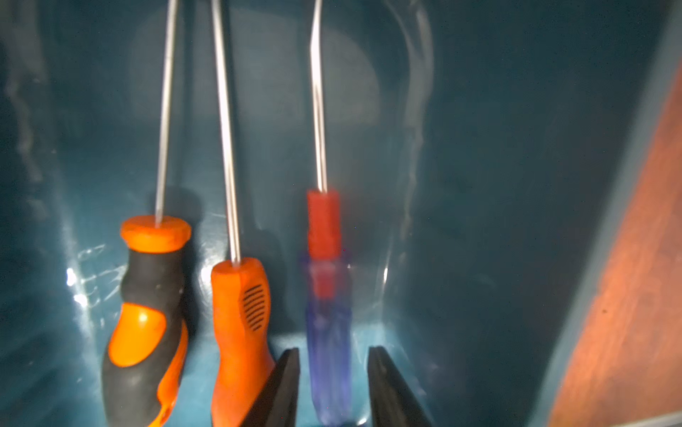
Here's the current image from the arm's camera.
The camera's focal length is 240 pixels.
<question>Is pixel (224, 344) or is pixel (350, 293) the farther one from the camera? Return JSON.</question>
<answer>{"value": "pixel (350, 293)"}</answer>
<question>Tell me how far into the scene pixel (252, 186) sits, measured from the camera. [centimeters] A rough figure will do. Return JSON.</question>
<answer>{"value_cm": 10}</answer>
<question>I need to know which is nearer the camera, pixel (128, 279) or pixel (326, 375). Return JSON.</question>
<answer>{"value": "pixel (128, 279)"}</answer>
